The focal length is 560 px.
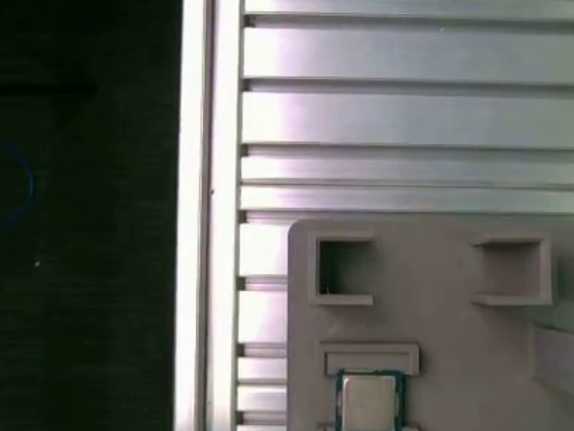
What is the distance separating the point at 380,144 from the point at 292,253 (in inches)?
3.33

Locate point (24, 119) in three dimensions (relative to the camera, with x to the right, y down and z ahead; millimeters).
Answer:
(-565, -206, 1279)

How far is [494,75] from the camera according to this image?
1.107 feet

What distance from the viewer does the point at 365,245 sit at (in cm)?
32.8

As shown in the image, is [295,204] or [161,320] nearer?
[295,204]

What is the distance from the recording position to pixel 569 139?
0.330m

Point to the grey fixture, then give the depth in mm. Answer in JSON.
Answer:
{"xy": [484, 359], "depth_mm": 314}

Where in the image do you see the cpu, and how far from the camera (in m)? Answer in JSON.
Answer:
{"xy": [370, 402], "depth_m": 0.304}

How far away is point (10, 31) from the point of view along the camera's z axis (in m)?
1.302

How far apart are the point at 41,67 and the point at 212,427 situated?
3.804 ft

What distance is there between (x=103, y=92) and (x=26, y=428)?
2.418 feet

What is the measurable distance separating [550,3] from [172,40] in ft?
3.413

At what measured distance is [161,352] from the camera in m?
1.200

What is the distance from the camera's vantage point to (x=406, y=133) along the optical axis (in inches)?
13.35

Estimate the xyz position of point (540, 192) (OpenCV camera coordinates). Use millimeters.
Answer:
(155, -14, 329)

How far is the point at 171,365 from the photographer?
119.5cm

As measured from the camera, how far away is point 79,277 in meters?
1.232

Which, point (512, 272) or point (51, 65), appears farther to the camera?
point (51, 65)

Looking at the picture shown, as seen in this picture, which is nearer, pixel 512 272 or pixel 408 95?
pixel 512 272
